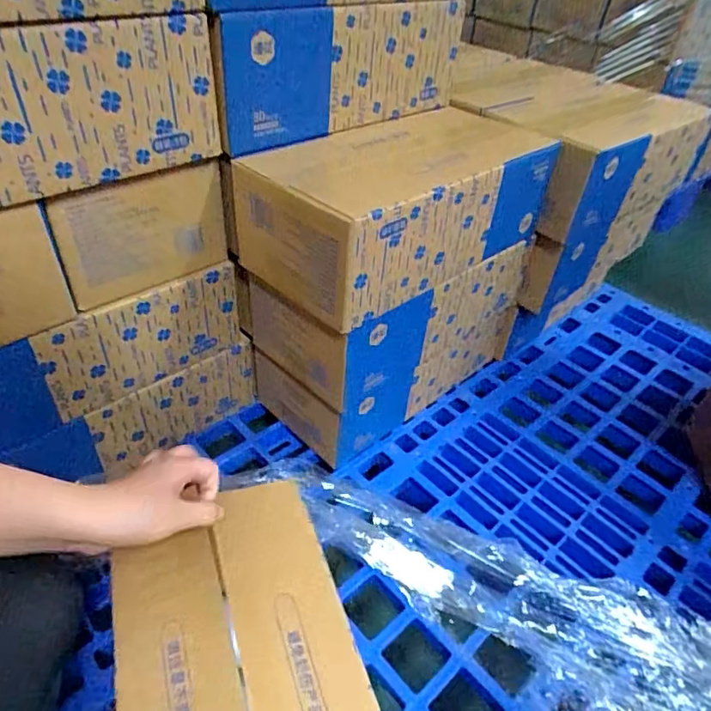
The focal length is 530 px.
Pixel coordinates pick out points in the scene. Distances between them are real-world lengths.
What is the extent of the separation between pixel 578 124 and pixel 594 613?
1.847ft

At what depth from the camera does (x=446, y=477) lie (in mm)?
668

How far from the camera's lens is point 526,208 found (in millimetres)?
620

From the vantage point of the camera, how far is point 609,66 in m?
1.06

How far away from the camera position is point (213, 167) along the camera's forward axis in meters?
0.51

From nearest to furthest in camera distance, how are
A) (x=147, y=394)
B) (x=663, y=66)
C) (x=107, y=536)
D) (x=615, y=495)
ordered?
(x=107, y=536)
(x=147, y=394)
(x=615, y=495)
(x=663, y=66)

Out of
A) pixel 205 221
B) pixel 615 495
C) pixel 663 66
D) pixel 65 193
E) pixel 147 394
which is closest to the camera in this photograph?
pixel 65 193

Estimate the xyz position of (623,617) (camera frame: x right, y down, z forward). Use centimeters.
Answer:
(26.0, 25.5, 51.4)

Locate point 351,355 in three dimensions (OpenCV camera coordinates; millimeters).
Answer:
(-4, 0, 539)

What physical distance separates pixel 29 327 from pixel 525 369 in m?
0.66

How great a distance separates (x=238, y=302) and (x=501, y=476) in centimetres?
39.3

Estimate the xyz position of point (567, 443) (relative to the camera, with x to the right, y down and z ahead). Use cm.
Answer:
(29.0, 12.0, 72.4)

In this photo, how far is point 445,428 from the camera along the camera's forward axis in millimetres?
730

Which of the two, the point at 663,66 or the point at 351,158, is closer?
the point at 351,158

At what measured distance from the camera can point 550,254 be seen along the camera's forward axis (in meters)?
0.69

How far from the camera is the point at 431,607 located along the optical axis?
53.8 cm

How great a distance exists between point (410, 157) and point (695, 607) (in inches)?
21.85

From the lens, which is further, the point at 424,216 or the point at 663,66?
the point at 663,66

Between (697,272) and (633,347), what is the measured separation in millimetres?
1120

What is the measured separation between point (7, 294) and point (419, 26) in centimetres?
49.8

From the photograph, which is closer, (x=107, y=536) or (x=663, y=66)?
(x=107, y=536)

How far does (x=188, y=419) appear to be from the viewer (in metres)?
0.67

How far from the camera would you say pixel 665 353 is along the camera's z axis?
0.88 metres
